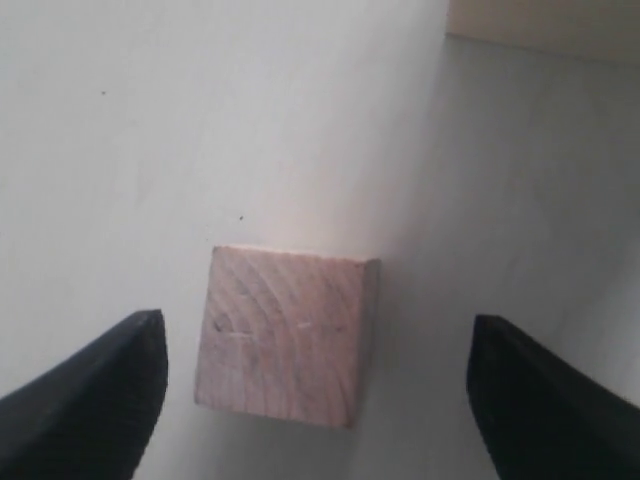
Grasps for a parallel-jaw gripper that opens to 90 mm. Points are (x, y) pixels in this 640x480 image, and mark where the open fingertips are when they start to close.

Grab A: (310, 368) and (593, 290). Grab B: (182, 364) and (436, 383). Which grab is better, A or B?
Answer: B

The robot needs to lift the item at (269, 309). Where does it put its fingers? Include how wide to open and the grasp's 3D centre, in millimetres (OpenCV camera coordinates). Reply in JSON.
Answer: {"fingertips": [[186, 369], [437, 286]], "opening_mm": 79, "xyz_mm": [-3, 32, 143]}

